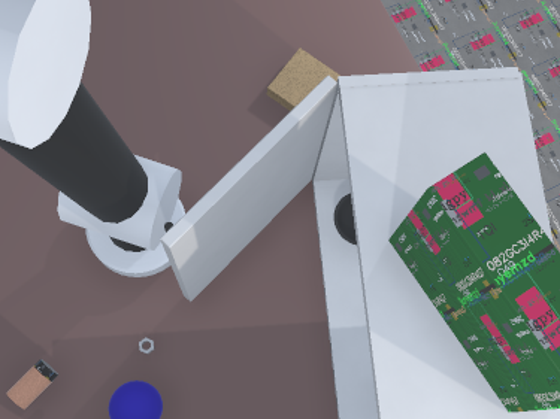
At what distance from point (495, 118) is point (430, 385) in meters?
0.302

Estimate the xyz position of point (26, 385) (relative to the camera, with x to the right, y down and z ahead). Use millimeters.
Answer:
(-335, 233, 991)

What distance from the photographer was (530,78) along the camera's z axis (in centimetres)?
200.9

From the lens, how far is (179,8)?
1202 mm

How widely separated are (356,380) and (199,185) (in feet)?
1.204

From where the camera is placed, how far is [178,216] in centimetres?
106.6

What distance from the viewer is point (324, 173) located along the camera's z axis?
3.566 ft

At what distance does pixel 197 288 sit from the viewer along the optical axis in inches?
40.62

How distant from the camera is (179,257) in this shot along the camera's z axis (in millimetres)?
819

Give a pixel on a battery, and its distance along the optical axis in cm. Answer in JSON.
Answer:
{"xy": [32, 383], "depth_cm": 99.2}

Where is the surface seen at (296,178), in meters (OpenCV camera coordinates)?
(0.023, -0.043, 1.024)

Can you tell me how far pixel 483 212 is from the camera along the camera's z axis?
0.602 metres

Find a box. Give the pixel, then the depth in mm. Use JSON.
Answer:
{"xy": [509, 294], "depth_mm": 583}

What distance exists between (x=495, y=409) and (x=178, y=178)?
47.0 centimetres

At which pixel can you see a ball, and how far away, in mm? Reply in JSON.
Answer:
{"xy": [135, 407], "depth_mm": 953}

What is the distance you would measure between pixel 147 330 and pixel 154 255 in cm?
10.6

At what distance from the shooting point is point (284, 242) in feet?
3.606
